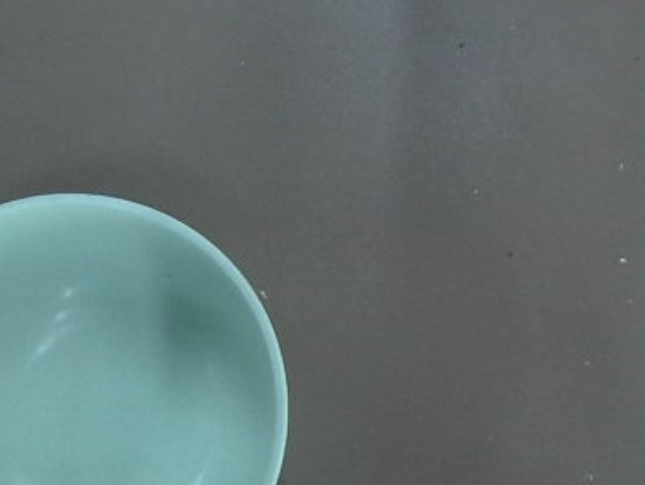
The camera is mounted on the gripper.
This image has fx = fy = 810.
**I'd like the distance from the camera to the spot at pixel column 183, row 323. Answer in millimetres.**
286 mm

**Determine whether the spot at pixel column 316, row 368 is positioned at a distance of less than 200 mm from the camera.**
No

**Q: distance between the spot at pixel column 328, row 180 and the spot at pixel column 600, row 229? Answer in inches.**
4.1 in

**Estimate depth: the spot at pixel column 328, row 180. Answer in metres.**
0.309 m

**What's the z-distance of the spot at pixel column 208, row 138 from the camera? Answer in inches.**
12.4 in

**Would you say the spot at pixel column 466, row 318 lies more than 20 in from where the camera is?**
No

